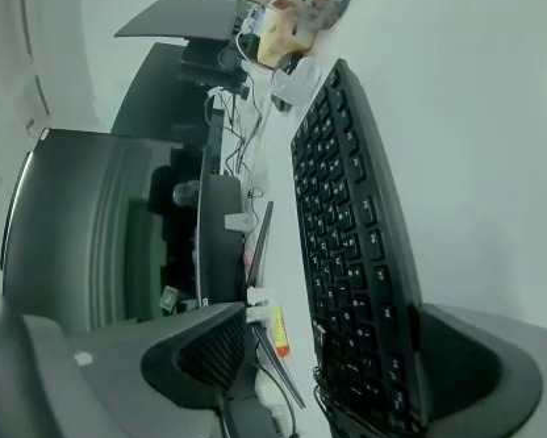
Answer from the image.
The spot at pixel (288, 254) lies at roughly 28.7 cm from the camera.
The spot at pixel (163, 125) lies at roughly 69.9 cm from the camera.
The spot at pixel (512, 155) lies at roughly 4.8 cm from the camera.
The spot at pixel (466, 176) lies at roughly 7.3 cm from the camera.
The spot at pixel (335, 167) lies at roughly 13.4 cm from the camera.
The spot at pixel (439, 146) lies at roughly 8.6 cm from the camera.
